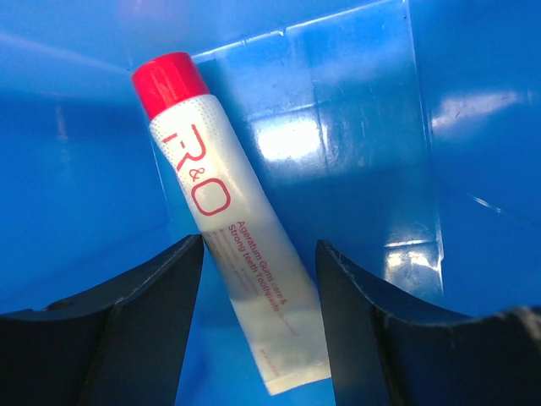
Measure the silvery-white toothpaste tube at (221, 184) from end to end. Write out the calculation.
Actual size ≈ 15.1 cm
Endpoints: (163, 56), (311, 382)
Apparent size = √((311 − 163)² + (382 − 56)²) = 358 px
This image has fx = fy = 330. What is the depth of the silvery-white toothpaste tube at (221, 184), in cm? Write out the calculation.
Distance from the camera = focal length × actual size ÷ apparent size = 330 × 15.1 ÷ 358 = 13.9 cm
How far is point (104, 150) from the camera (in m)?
0.131
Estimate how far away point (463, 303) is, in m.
0.139
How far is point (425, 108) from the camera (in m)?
0.132
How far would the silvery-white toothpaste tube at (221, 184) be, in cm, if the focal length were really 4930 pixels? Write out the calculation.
Distance from the camera = focal length × actual size ÷ apparent size = 4930 × 15.1 ÷ 358 = 207.9 cm
